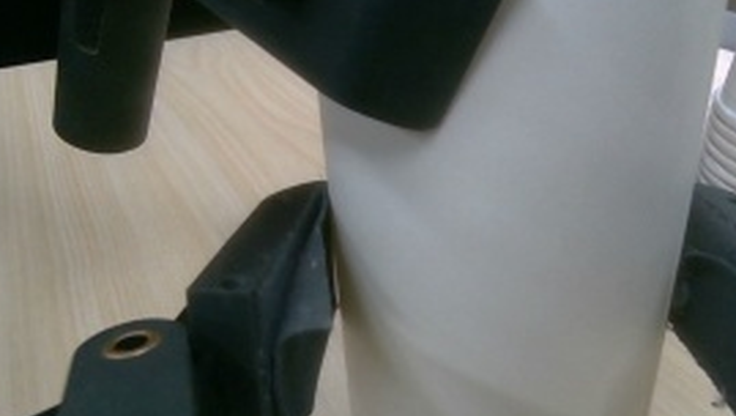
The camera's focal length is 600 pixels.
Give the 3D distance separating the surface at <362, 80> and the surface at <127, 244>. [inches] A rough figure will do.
About 9 in
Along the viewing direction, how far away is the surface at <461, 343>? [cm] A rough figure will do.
About 7 cm
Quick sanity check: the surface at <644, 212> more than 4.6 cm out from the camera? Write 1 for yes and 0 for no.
1
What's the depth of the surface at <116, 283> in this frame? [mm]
About 238 mm
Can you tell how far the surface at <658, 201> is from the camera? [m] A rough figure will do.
About 0.07 m
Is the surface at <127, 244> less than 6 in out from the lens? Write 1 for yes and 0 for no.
0
